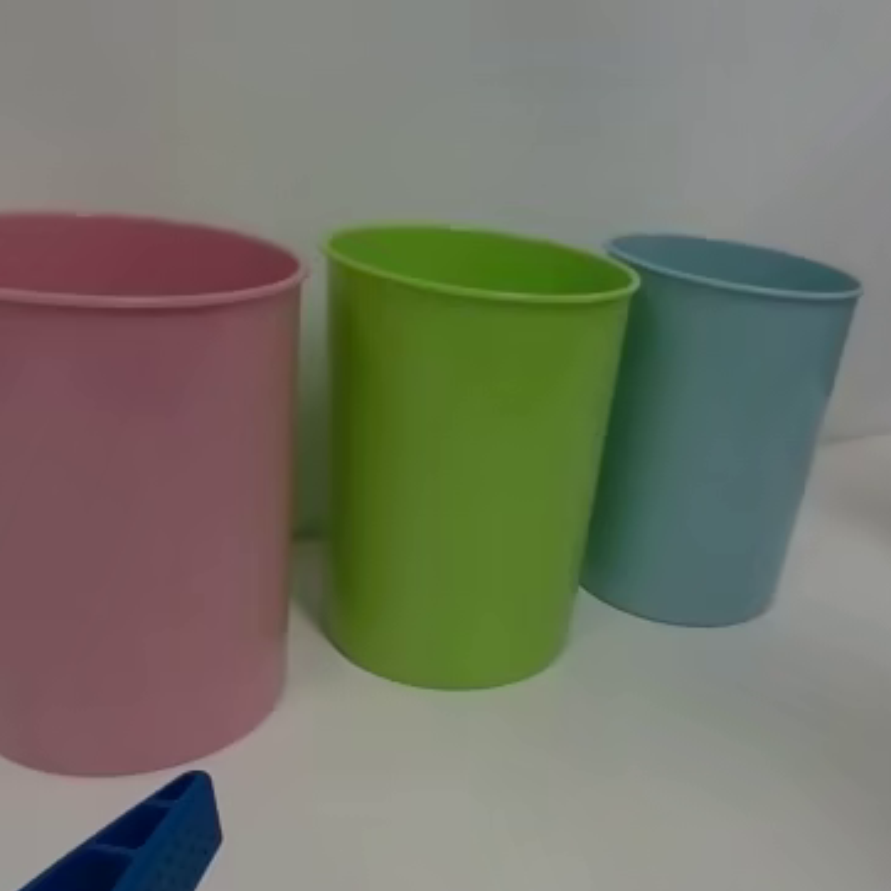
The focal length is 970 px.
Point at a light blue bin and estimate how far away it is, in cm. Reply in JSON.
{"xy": [724, 385], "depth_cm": 53.3}
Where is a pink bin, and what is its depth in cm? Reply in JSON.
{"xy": [146, 412], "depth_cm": 35.3}
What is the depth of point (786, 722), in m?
0.521
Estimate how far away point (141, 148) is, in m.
0.482
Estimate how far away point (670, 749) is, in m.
0.489
